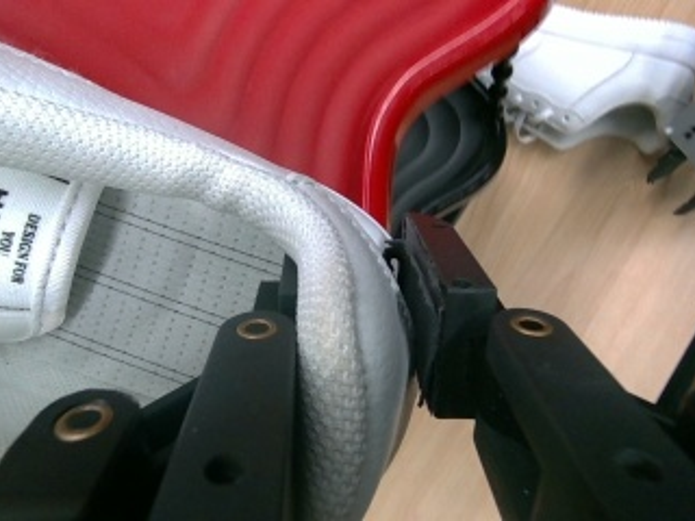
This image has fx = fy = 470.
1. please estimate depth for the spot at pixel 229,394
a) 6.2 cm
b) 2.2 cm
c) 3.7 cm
a
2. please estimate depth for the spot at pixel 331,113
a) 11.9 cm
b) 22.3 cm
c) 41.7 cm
b
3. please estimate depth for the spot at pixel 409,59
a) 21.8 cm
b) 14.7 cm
a
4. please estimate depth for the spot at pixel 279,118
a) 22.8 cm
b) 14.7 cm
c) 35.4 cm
a
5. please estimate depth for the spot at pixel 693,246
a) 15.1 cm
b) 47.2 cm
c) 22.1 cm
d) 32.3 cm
b
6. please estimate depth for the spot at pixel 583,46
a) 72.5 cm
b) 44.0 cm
b
